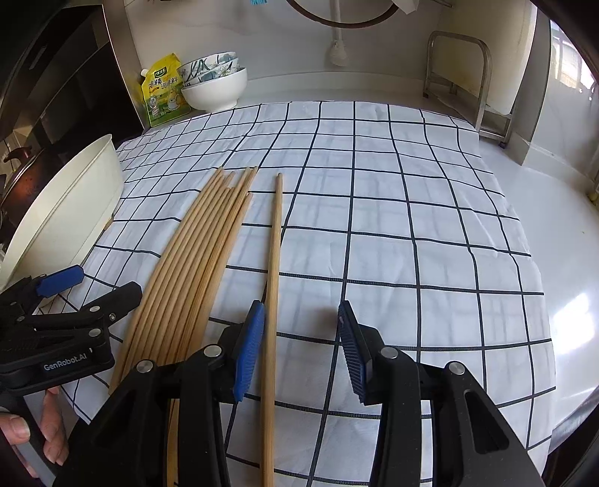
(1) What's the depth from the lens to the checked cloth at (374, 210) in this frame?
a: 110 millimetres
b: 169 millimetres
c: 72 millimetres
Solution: b
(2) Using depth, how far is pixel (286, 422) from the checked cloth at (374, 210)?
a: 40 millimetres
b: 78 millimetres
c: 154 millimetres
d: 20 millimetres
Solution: c
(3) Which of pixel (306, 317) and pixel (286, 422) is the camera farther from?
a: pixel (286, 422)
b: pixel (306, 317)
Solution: b
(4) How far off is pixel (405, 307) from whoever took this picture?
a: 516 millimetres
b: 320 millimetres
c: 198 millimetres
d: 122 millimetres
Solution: d
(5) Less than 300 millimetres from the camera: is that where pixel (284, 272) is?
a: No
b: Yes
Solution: b
